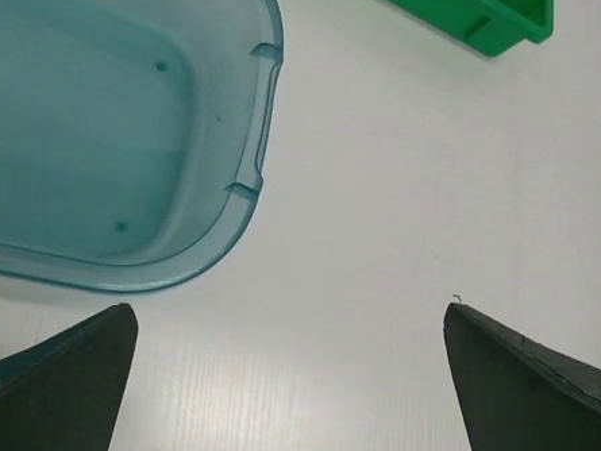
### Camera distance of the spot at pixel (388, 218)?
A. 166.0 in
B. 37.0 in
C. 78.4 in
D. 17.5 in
D.

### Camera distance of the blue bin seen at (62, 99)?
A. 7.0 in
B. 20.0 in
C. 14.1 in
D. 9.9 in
C.

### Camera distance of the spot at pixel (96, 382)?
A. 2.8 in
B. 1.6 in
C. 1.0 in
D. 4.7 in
D.

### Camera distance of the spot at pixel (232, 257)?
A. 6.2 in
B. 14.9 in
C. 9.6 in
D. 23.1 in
B.

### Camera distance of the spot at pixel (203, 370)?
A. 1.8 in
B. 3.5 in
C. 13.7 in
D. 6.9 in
C.

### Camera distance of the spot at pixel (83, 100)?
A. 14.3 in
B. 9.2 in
A.

